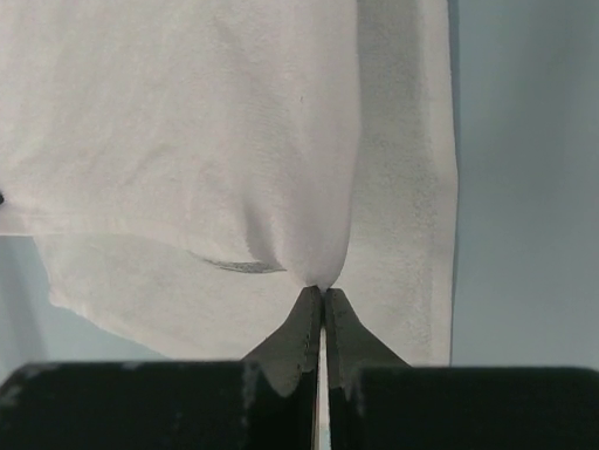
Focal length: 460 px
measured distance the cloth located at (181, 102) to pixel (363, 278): 13.4 cm
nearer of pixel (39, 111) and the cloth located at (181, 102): The cloth located at (181, 102)
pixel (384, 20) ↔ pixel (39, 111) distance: 24.8 cm
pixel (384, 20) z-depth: 17.7 cm
